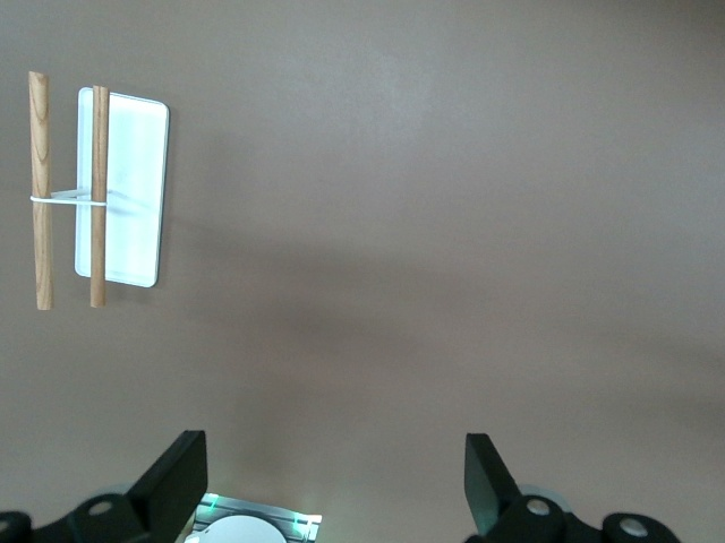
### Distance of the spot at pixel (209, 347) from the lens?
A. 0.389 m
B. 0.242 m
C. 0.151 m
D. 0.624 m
D

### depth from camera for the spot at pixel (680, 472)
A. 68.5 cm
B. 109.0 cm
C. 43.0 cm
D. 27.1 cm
A

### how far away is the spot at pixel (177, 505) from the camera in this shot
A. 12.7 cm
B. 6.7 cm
A

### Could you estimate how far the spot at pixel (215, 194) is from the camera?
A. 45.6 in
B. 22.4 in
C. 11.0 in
B

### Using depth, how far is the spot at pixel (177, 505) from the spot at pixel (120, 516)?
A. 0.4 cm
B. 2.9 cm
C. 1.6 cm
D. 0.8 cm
B

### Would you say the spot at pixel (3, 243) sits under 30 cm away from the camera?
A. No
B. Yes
A

